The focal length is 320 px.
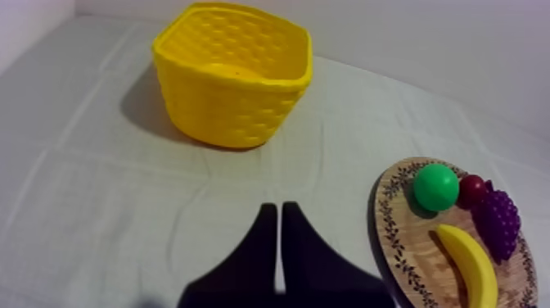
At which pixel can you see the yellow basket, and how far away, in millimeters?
[232,83], 320 millimeters

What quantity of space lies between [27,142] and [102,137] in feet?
0.361

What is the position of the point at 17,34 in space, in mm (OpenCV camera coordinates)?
(-468, -222, 402)

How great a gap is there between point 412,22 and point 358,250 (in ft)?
1.780

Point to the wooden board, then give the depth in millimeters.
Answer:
(416, 246), 362 millimeters

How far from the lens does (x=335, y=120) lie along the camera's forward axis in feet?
1.717

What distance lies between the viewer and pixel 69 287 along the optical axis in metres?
0.222

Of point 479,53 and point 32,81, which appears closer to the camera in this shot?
point 32,81

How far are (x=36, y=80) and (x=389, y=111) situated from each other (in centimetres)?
65.6

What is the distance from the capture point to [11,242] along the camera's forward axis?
22.7cm

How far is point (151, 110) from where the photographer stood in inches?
16.69

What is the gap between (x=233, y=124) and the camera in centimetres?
36.6

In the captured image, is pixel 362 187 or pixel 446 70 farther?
pixel 446 70

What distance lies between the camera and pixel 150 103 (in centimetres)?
43.2

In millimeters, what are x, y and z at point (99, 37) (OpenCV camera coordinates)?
(-352, -239, 533)

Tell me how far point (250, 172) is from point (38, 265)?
26.8cm

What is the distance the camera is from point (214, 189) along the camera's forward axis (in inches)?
14.05

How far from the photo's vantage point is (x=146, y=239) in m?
0.285

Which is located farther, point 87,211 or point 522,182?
point 522,182

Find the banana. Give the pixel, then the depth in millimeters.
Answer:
(471, 263), 327 millimeters

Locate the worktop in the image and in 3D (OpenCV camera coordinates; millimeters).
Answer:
(98, 189), at (-194, 36, 309)
